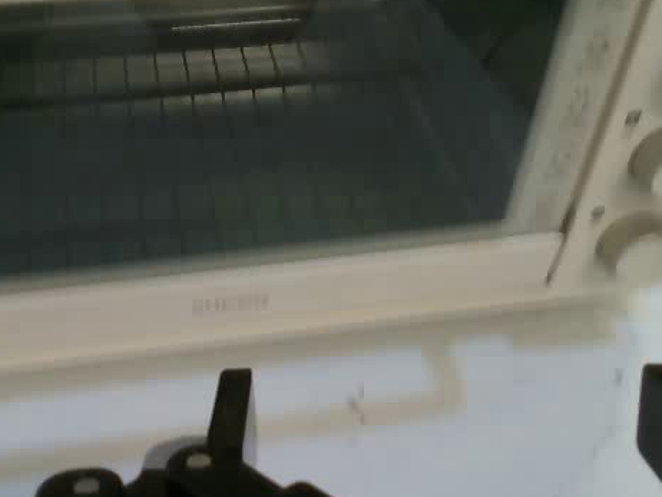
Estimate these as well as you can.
How far into the scene is pixel (139,269), counting from the camera (centimetres)? Round it. 46 cm.
I'd like to know which is nearer the camera: pixel (539,284) or pixel (525,40). Pixel (525,40).
What's the depth of pixel (211,249) in this frame (centimetres)? Round it. 47 cm.
What distance separates pixel (63,433) from the camera (centimetres)? Round it. 48 cm.
how far away is pixel (139,269) from pixel (211,249)
Answer in centimetres. Round it. 4 cm.
Could you tell me how far apart pixel (619,172) and pixel (63,433) really are (centimetres)? Round it. 33 cm.
Tell me how far it is between pixel (539,284) and pixel (525,40). Answer in centimetres. Round it. 16 cm.
